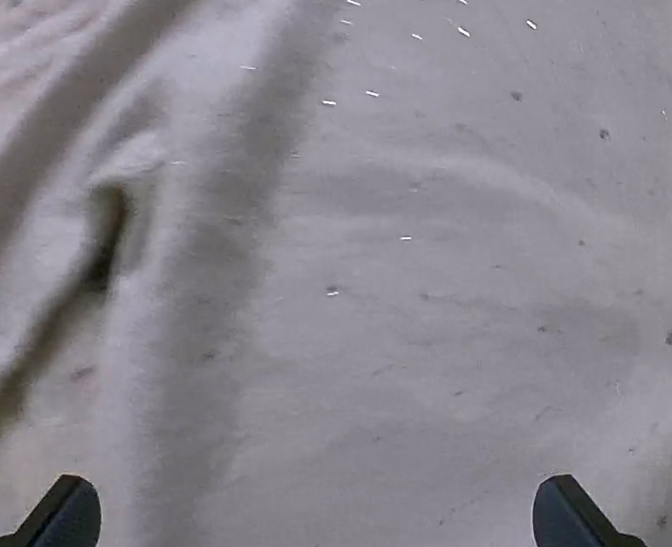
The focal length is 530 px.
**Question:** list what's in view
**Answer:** pale wrinkled fabric, two dark gripper tips

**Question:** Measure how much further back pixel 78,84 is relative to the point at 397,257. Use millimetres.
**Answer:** by 63 mm

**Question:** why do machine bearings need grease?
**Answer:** Grease cuts friction and wear between the moving parts and helps keep dirt and moisture out.

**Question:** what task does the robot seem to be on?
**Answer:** It looks like it's handling or about to grasp a piece of cloth, though the exact task isn't clear.

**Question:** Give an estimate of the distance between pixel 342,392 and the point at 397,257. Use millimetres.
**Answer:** That's roughly 52 mm.

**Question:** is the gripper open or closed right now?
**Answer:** open

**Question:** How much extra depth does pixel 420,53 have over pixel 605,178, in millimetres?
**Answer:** Pixel 420,53 is farther by 33 mm.

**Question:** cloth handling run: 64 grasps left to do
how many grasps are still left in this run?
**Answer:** 64 grasps

